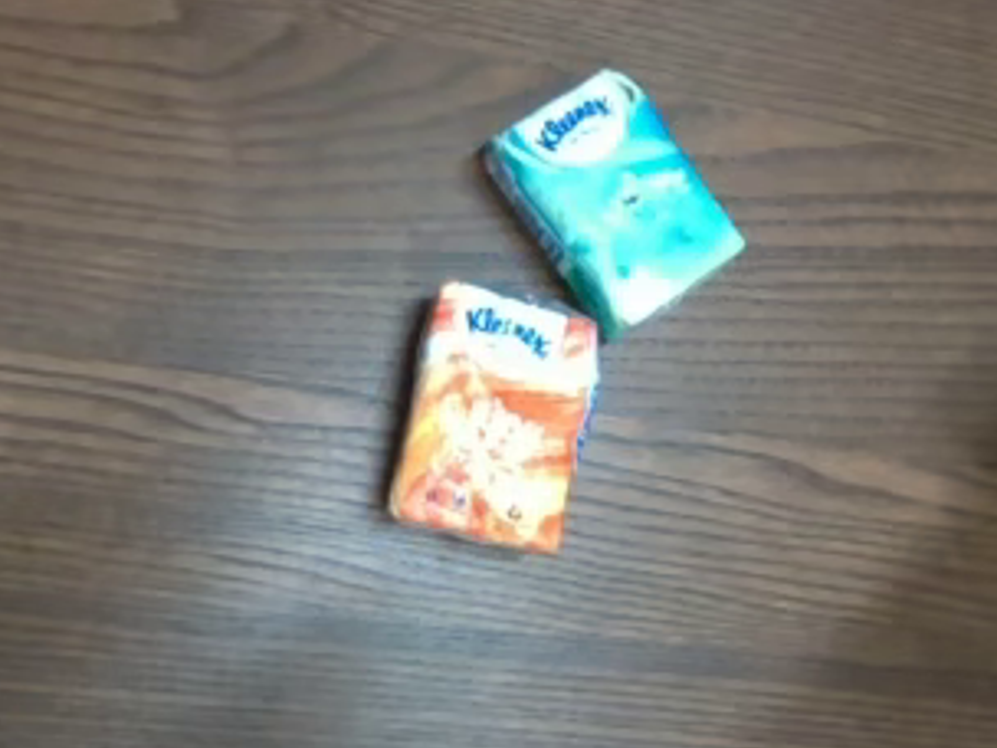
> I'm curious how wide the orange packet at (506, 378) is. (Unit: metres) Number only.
0.052
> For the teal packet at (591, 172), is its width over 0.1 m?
No.
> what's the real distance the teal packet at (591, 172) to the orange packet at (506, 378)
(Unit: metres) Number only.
0.074
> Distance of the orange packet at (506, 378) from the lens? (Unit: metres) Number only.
0.319
